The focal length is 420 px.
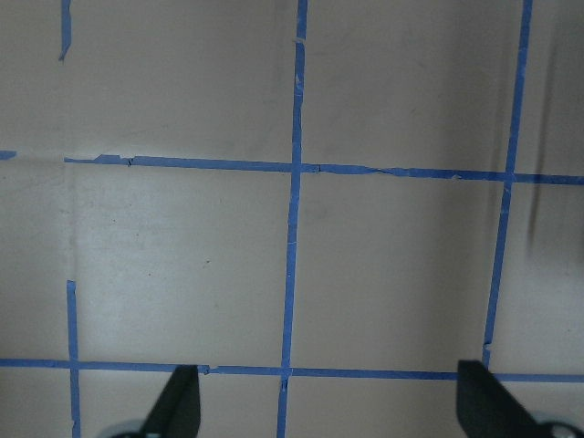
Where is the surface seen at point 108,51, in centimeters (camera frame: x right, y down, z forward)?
(-19.4, -17.5, 44.1)

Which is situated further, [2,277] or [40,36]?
[2,277]

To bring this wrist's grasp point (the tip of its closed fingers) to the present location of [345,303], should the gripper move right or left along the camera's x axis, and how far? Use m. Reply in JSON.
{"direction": "right", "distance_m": 0.048}

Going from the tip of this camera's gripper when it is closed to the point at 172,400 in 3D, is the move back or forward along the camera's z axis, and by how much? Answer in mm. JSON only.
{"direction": "back", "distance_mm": 39}

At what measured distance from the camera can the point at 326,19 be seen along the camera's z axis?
1.451 feet

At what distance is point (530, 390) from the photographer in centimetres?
51.5

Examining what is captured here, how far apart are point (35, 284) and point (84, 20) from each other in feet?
0.958

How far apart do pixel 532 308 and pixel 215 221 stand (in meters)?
0.383

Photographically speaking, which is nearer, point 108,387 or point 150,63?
point 150,63

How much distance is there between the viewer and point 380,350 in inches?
19.75

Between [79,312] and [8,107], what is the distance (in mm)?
236

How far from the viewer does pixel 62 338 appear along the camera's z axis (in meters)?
0.489

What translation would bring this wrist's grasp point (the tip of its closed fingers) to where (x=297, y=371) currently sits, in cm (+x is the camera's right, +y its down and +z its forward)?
(-0.7, 12.3, 34.2)

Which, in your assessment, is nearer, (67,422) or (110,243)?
(110,243)

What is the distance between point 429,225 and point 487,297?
0.113m

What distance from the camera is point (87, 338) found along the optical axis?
490mm

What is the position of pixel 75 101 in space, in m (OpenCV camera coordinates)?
(-0.231, -0.124, 0.448)

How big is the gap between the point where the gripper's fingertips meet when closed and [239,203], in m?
0.326

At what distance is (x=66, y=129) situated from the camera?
45.2cm

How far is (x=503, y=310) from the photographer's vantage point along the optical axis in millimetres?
498

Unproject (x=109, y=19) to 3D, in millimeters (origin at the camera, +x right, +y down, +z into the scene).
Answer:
(-190, -206, 437)

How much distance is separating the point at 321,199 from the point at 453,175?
14.8 centimetres

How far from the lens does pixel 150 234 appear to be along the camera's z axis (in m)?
0.473

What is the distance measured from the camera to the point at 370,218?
476 mm

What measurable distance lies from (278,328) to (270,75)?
284 millimetres
